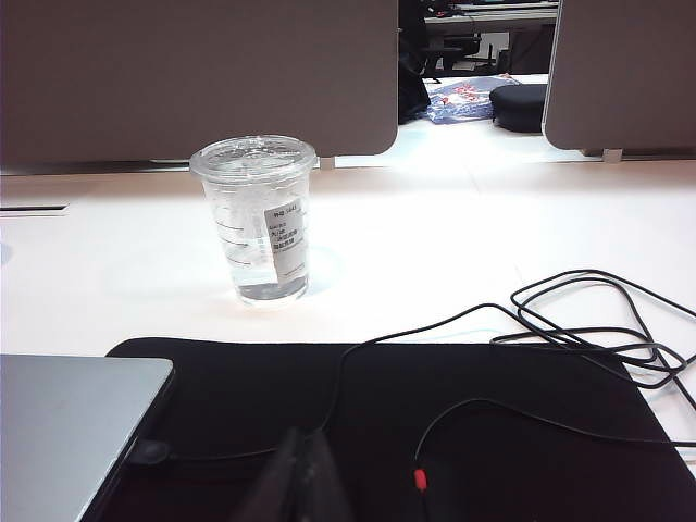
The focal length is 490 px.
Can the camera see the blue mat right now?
No
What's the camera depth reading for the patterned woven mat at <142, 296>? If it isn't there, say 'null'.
null
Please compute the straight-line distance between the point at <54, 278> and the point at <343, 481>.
14.2in
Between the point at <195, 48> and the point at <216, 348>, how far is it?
17.1in
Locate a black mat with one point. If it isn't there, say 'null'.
<273, 381>
